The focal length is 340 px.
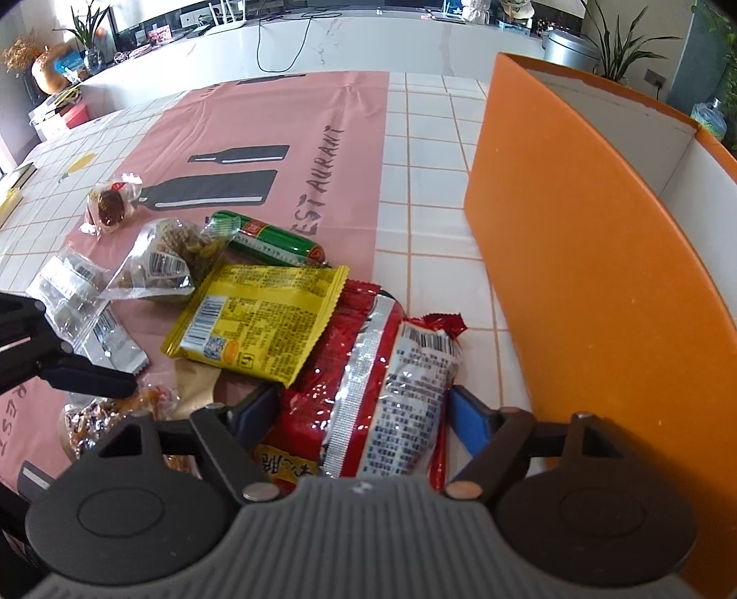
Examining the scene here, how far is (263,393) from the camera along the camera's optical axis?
12.1 cm

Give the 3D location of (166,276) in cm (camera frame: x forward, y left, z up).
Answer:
(16.2, 10.5, 1.8)

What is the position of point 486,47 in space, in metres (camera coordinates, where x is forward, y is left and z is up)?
(1.159, -0.556, 1.199)

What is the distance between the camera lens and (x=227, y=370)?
0.531 ft

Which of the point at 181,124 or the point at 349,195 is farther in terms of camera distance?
the point at 181,124

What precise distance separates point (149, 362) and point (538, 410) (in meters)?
0.21

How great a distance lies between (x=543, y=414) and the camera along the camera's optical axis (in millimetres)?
145

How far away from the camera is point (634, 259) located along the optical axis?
8.2 centimetres

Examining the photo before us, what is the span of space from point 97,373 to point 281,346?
9.7cm

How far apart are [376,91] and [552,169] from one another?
0.31m

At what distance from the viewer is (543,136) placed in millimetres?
118

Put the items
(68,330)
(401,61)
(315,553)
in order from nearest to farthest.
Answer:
(315,553) < (68,330) < (401,61)

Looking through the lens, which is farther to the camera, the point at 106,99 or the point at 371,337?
the point at 106,99

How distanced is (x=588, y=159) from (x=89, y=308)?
28.2cm

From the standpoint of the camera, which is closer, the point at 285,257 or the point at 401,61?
the point at 285,257

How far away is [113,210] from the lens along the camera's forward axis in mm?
219

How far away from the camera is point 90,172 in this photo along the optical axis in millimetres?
300

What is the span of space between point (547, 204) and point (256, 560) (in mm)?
153

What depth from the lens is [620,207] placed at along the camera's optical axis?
84 mm

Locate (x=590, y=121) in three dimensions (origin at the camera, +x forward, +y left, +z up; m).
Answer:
(0.166, -0.150, 0.125)

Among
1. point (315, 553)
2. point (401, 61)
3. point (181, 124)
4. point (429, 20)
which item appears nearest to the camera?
point (315, 553)

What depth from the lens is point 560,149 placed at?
4.32 inches

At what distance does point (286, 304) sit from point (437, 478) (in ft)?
0.34
